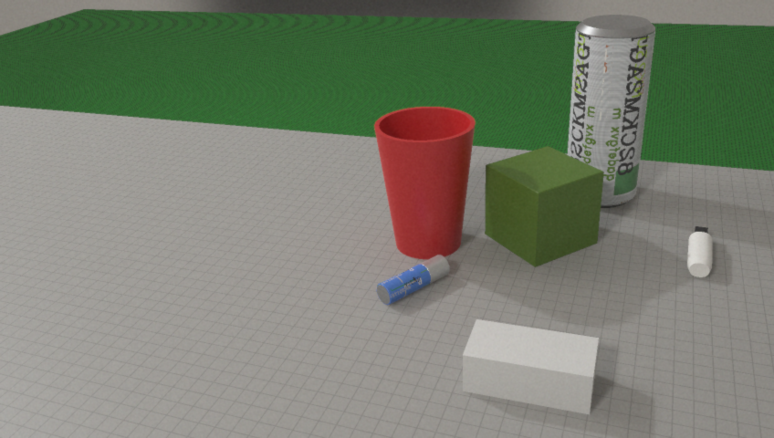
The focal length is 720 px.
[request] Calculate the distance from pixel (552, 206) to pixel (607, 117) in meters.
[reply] around 0.093 meters
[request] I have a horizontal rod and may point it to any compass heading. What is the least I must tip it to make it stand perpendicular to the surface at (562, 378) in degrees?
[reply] around 0 degrees
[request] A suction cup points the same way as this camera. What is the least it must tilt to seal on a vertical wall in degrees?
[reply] around 28 degrees
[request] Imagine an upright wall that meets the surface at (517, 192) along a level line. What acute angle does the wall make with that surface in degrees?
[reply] around 0 degrees
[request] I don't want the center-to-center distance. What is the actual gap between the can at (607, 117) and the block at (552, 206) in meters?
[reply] around 0.029 meters
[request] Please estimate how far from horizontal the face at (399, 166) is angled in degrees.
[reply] around 84 degrees
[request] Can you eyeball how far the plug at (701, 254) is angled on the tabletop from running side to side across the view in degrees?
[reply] around 68 degrees
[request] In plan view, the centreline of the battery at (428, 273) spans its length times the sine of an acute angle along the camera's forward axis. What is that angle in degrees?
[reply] around 39 degrees
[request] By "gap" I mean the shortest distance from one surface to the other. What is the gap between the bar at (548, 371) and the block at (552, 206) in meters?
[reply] around 0.097 meters
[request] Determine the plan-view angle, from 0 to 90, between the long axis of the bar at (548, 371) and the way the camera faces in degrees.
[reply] around 69 degrees
